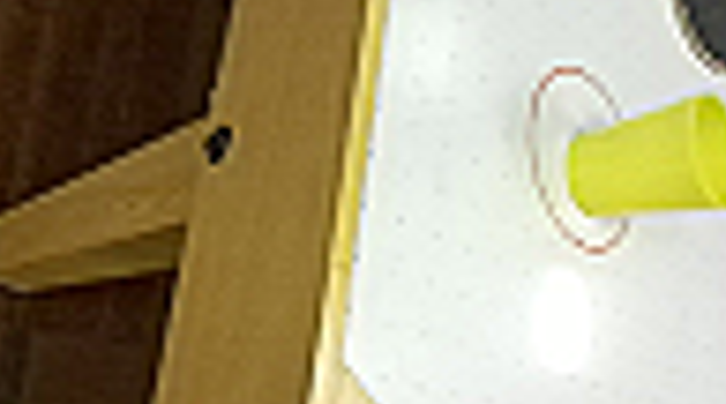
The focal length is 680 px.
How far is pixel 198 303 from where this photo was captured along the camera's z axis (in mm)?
363

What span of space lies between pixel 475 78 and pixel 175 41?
0.873 m

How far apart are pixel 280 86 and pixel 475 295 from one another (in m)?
0.155

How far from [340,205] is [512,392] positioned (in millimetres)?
163

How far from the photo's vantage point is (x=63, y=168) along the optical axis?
1.002 meters

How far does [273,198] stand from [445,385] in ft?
0.424

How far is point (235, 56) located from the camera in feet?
1.378

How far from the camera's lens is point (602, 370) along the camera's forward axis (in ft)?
1.448

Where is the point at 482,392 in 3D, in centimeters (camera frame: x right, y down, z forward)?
(6.4, 10.2, 36.2)

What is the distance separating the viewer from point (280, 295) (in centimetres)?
30.6

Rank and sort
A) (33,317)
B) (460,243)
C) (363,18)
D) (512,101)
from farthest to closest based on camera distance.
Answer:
1. (33,317)
2. (512,101)
3. (460,243)
4. (363,18)

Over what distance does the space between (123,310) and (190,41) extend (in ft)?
1.572

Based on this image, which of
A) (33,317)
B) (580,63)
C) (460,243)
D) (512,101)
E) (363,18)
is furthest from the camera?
(33,317)

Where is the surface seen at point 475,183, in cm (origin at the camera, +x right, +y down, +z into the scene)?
(6.3, -1.0, 38.9)

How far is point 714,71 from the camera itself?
638 mm

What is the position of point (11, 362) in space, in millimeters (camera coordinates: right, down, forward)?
(-484, 222, 908)

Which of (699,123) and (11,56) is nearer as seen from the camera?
(699,123)

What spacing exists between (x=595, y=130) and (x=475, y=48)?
0.106 meters

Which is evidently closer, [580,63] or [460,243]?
[460,243]

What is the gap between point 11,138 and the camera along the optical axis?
96.1 centimetres

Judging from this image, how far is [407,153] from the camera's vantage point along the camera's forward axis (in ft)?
1.167

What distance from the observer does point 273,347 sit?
0.299 m
